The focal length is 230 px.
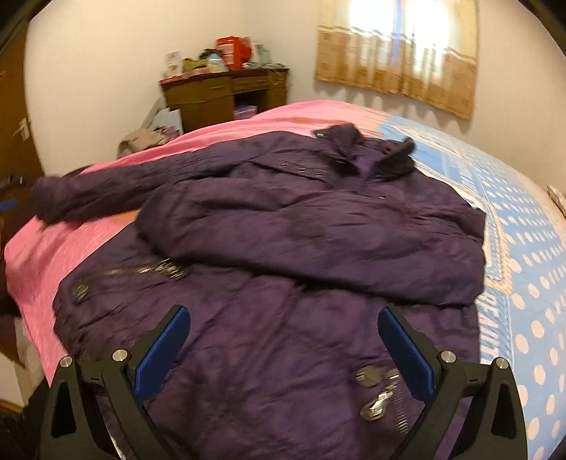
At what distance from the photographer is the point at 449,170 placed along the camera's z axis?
44.7cm

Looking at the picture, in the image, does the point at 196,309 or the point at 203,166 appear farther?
the point at 203,166

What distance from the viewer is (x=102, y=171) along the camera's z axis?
28.9cm

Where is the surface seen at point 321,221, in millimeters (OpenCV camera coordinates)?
(39, -8, 229)

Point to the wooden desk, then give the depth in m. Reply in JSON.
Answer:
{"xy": [208, 96], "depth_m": 1.331}

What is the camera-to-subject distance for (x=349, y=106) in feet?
3.242

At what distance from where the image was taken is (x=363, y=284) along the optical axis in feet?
0.573

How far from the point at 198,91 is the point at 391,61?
149.8 centimetres

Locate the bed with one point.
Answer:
(530,224)

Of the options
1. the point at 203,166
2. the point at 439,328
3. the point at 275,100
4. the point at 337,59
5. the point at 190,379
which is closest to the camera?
the point at 190,379

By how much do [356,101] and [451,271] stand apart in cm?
202.3

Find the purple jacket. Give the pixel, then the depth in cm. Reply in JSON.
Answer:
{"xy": [318, 239], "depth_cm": 20.8}

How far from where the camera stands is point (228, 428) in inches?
3.52

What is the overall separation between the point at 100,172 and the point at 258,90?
1910 millimetres

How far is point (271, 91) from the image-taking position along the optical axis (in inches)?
71.63

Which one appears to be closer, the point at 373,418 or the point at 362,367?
the point at 373,418

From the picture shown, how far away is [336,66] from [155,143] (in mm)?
1601

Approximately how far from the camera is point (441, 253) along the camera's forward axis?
184 millimetres

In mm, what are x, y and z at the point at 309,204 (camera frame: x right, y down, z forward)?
(31, -30, 267)

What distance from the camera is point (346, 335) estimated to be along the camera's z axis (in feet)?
0.472
